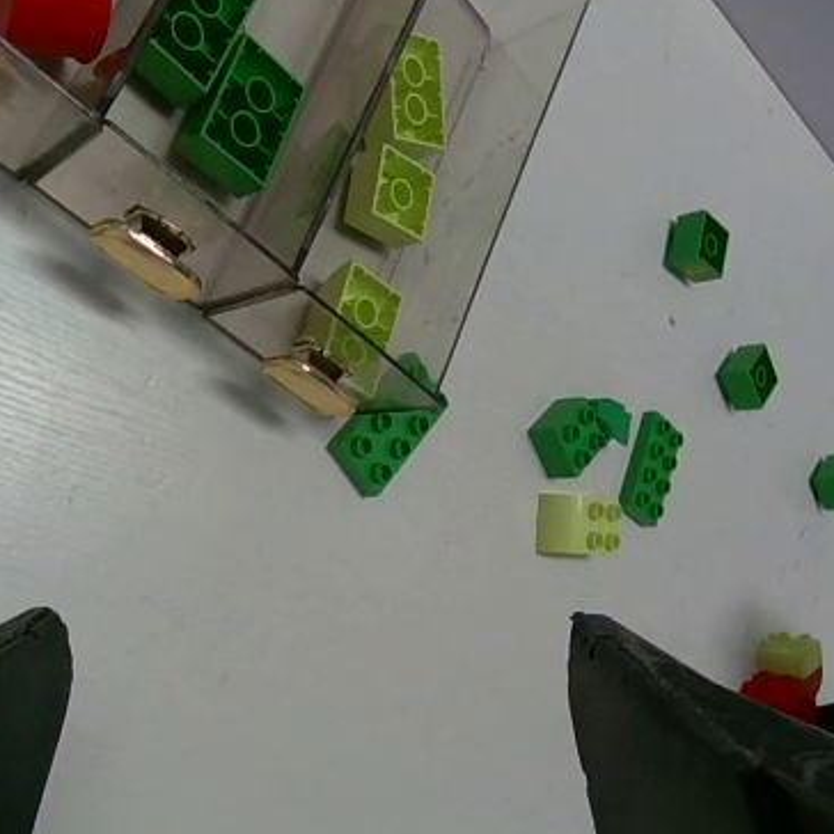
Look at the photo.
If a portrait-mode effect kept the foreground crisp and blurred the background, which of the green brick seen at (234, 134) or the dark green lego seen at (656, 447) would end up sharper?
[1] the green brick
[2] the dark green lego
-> 1
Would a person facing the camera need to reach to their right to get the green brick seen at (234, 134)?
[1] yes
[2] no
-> 1
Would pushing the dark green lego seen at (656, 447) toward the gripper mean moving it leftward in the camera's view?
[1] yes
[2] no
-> 1
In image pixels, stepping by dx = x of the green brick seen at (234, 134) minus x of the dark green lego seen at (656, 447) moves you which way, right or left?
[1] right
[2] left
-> 2
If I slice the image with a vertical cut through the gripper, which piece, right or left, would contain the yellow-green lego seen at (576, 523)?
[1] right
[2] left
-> 1
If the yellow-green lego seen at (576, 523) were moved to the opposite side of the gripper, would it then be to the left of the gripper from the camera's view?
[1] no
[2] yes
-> 2
